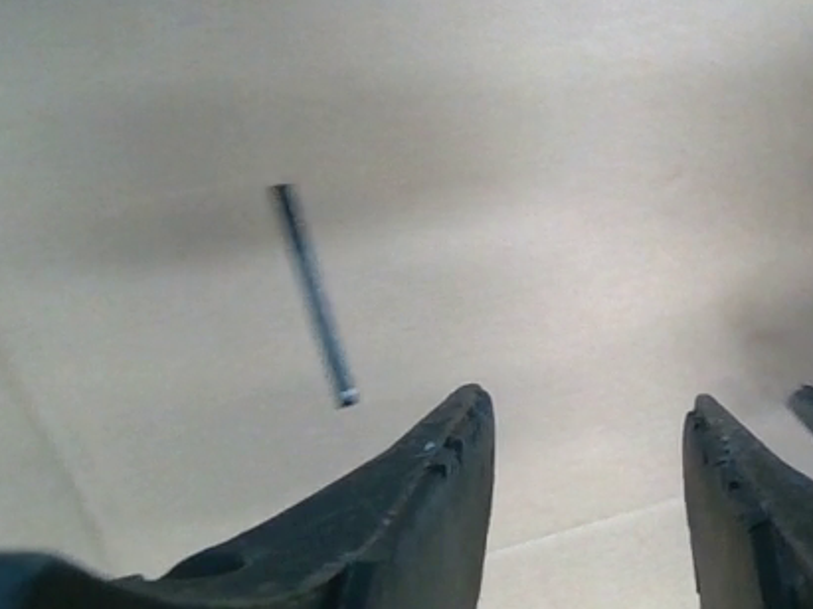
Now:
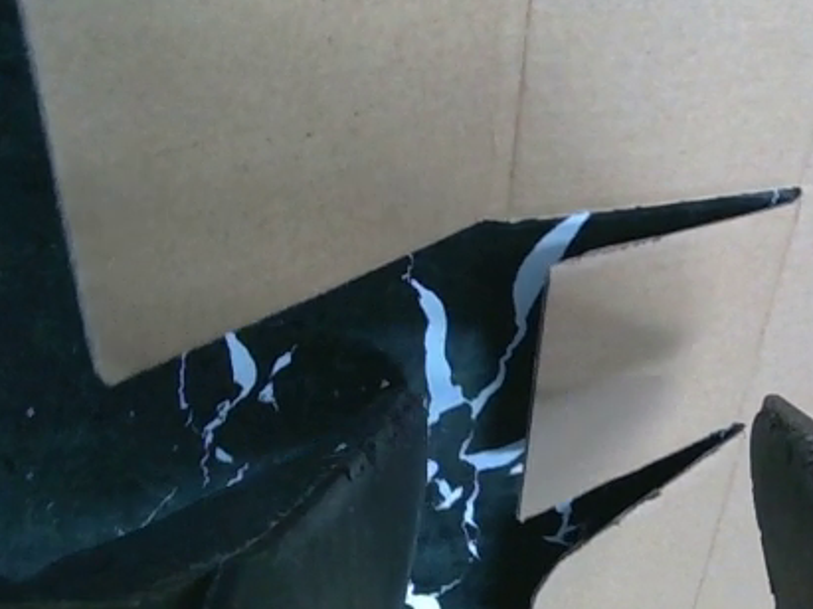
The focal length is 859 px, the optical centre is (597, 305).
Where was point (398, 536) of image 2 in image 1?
on the gripper
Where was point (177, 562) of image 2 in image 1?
on the gripper
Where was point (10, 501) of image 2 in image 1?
out of view
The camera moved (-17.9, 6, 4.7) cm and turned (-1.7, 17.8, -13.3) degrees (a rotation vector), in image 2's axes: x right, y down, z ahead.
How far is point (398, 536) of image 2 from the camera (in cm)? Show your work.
Match in image 1: it moves with the camera, so can't triangulate
Estimated depth ≈ 12.7 cm
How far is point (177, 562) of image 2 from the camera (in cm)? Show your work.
Match in image 1: it moves with the camera, so can't triangulate
Estimated depth ≈ 7.5 cm
